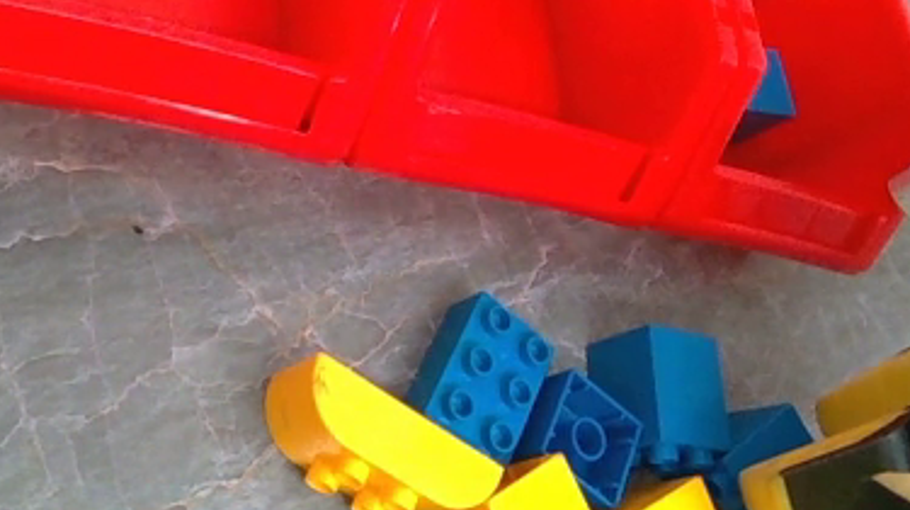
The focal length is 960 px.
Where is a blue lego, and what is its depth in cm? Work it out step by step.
Pixel: (484, 367)
Opposite edges: (430, 346), (534, 398)
Apparent size = sqrt((534 - 430)**2 + (398 - 346)**2) = 116 px
Physical size ~ 3.5 cm
Distance = focal length * physical size / apparent size = 960 * 3.5 / 116 = 29.0 cm
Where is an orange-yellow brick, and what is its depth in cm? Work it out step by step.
Pixel: (360, 445)
Opposite edges: (267, 386), (455, 507)
Apparent size = sqrt((455 - 267)**2 + (507 - 386)**2) = 224 px
Physical size ~ 6.0 cm
Distance = focal length * physical size / apparent size = 960 * 6.0 / 224 = 25.7 cm
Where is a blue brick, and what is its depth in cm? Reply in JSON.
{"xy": [661, 372], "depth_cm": 31.0}
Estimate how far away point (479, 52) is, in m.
0.366
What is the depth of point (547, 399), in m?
0.299
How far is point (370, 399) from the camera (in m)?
0.253
